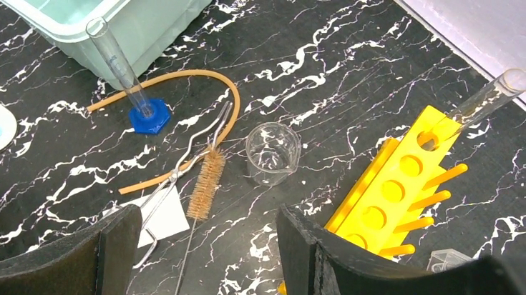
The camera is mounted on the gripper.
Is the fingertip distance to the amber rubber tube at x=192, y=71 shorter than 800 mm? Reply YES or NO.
YES.
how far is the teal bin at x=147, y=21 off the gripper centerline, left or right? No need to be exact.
Left: 0.08 m.
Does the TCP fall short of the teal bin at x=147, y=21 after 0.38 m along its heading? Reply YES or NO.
NO.
